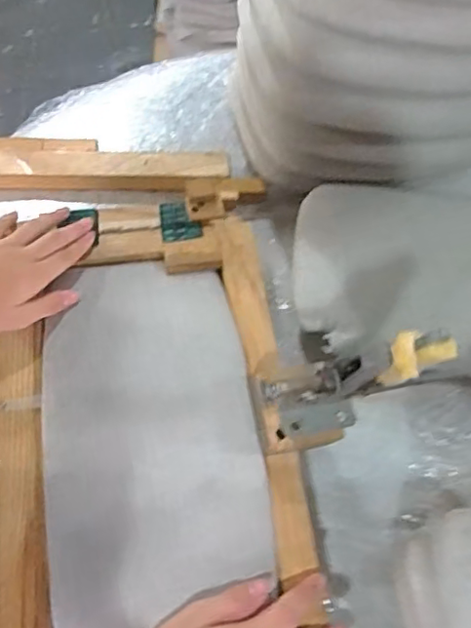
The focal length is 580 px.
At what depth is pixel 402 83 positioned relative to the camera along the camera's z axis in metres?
0.560

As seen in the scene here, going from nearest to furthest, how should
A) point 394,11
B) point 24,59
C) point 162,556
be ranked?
point 394,11 → point 162,556 → point 24,59

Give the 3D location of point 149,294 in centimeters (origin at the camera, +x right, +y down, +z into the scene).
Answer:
(-9.5, -2.7, 63.2)

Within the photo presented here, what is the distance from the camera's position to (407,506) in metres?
0.679

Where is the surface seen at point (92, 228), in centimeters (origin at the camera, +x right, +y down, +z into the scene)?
(-16.4, -10.0, 64.1)

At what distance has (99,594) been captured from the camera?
1.781ft

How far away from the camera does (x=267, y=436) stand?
0.568 meters

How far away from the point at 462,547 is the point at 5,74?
69.30 inches

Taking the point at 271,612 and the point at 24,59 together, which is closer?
the point at 271,612

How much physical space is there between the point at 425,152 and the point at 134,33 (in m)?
1.428

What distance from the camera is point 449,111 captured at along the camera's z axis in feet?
1.968

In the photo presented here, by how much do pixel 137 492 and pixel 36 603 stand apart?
0.128m

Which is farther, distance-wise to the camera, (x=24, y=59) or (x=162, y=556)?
(x=24, y=59)

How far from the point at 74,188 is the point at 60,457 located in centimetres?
33.7

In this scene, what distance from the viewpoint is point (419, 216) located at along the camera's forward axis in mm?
704

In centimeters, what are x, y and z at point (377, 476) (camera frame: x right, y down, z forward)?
(14.6, 16.2, 68.6)

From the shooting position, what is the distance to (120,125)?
0.767m

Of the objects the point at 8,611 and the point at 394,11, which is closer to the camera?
the point at 394,11

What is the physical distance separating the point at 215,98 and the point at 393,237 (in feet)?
1.037

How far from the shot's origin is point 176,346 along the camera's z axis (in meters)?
0.607

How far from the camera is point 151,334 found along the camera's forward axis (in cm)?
60.8

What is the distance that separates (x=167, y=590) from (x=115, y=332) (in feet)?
0.751

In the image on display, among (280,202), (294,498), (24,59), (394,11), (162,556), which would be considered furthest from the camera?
(24,59)
